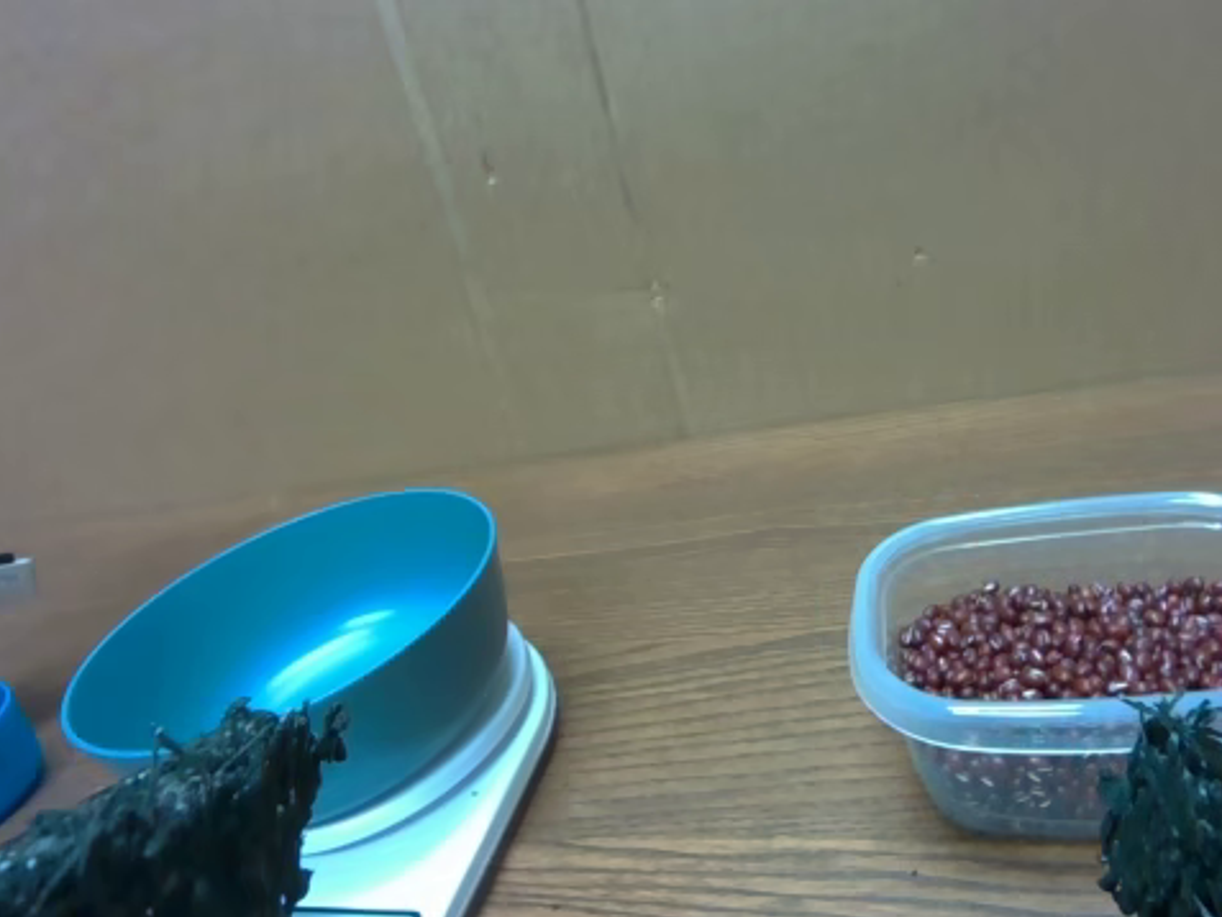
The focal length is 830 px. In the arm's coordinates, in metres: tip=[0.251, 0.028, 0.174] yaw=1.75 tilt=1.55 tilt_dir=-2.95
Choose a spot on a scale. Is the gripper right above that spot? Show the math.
Scale: pixel (400, 859)
Where the gripper would land: below the picture
Gap right in the picture ≈ -0.158 m
Gap up in the picture ≈ 0.138 m
Picture right, in the arm's axes = (cos(yaw), sin(yaw)) = (cos(1.75), sin(1.75)) = (-0.178, 0.984)
Picture up, in the arm's axes = (-sin(yaw), cos(yaw)) = (-0.984, -0.178)
Move = gap right × picture right + gap up × picture up = -0.158 × (-0.178, 0.984) + 0.138 × (-0.984, -0.178) = (-0.108, -0.180) m
New position = tip + move = (0.251, 0.028) + (-0.108, -0.180) = (0.143, -0.152) m
Length of the move = √((-0.108)² + (-0.180)²) = 0.210 m
Lined up (within 0.02 m)? 0.210 ≥ 0.02, so no
